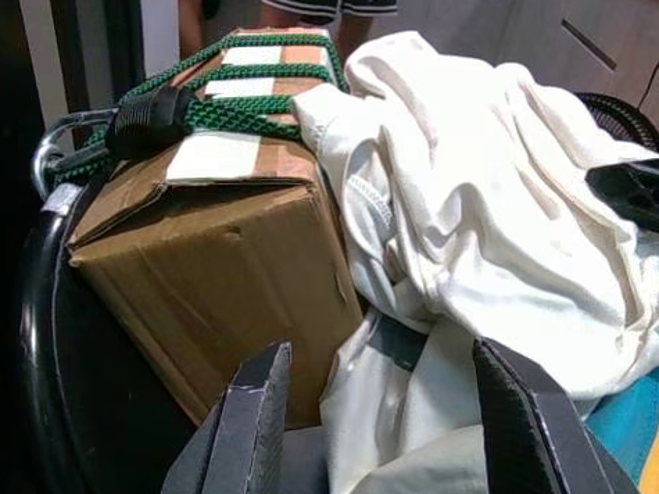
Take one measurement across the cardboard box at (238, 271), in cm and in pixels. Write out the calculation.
Real size ≈ 12.9 cm
Edges: (152, 160), (324, 382)
Apparent size = √((324 − 152)² + (382 − 160)²) = 281 px
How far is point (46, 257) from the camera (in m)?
0.24
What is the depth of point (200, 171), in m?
0.22
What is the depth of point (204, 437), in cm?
7.9
